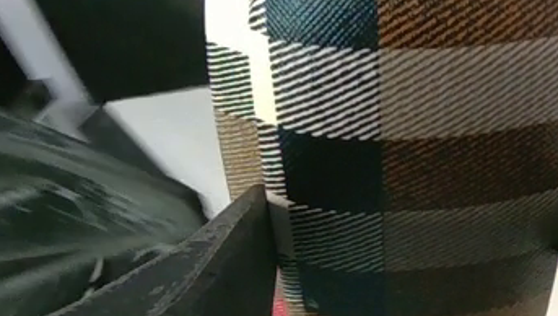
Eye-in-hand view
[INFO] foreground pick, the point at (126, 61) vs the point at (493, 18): the point at (493, 18)
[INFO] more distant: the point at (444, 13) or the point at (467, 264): the point at (467, 264)
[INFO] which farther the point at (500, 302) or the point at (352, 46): the point at (500, 302)
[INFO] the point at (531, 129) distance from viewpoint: 4.4 inches
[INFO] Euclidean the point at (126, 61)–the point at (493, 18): 6.9 inches
